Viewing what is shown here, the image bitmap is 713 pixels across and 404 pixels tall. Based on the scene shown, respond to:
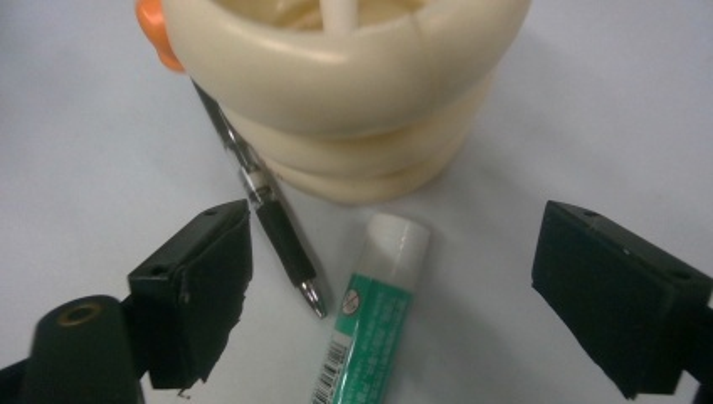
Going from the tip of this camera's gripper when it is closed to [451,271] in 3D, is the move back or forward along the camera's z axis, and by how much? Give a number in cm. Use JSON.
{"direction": "forward", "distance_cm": 4.4}

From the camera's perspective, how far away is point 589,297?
3.13 inches

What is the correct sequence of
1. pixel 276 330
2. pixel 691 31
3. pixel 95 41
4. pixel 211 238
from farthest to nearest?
pixel 95 41 > pixel 691 31 > pixel 276 330 > pixel 211 238

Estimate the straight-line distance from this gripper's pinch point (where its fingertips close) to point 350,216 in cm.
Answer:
5.5

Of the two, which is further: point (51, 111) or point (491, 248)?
point (51, 111)

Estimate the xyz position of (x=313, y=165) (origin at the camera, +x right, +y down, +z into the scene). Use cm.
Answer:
(-1.4, -1.1, 11.7)

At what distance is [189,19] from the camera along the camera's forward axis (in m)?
0.083

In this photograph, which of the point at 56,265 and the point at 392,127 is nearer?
the point at 392,127

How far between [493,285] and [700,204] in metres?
0.096

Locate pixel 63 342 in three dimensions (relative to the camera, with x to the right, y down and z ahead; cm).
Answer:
(-4.2, 2.0, 5.2)

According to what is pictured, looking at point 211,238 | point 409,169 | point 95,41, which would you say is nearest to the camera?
point 211,238

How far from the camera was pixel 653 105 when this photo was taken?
17.0 cm

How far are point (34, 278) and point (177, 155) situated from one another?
8.6 centimetres

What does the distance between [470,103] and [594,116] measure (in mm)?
99

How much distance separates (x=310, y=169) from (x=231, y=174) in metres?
0.072

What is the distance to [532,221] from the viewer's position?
0.160 m

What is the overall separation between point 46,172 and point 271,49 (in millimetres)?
177

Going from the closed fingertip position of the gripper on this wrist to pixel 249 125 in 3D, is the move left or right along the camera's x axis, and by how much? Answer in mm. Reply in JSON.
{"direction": "left", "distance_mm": 42}

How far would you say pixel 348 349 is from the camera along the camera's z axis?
0.423 ft

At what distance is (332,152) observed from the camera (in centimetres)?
10.8

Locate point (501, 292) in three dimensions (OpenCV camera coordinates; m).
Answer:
(0.061, 0.038, 0.153)

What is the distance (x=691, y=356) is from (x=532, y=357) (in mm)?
89

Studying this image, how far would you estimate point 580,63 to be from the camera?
0.178m

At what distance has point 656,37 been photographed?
0.179 m

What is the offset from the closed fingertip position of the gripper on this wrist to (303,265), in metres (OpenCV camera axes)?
(-0.031, 0.020, 0.042)

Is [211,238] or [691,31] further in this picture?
[691,31]

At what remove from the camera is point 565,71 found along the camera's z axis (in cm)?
17.7
